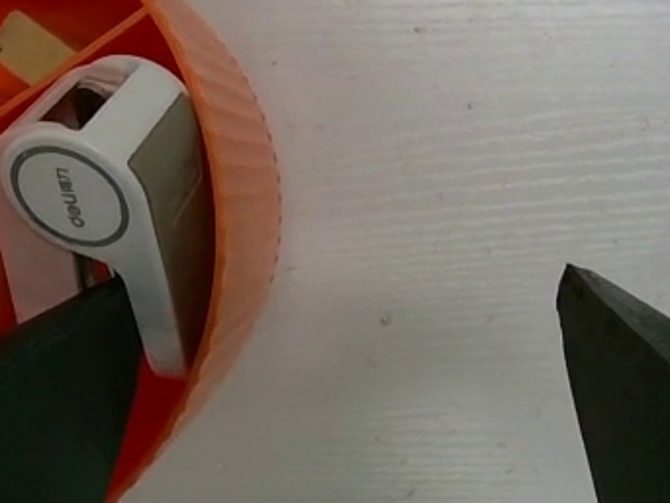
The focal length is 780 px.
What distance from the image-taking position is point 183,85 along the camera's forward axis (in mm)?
144

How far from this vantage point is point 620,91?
23.1 cm

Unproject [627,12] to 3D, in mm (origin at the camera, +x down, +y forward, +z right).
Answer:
(-73, 228, 90)

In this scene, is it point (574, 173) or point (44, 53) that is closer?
point (44, 53)

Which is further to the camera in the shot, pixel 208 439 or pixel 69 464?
pixel 208 439

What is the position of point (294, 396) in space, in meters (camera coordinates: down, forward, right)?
(0.046, 0.253, -0.013)

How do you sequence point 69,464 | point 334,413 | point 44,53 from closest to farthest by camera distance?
point 69,464 < point 44,53 < point 334,413

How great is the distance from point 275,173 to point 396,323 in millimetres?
61

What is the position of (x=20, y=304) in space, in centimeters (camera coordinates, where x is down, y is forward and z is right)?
(1.0, 15.3, -6.0)

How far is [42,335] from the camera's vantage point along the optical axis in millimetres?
112

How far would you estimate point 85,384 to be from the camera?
123mm

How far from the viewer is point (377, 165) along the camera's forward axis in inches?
9.46

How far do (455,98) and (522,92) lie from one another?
0.068 ft

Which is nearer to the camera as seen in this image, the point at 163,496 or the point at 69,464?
the point at 69,464

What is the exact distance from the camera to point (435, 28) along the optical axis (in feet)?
0.76

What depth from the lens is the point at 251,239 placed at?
18.6 centimetres

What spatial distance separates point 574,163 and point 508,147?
0.02 m

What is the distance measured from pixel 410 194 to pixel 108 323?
128 mm

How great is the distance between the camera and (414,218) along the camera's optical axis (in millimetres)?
242

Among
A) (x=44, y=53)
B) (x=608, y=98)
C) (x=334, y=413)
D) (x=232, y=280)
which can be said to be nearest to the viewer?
(x=232, y=280)

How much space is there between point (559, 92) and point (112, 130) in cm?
15.1

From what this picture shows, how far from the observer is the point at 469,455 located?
25.2 cm
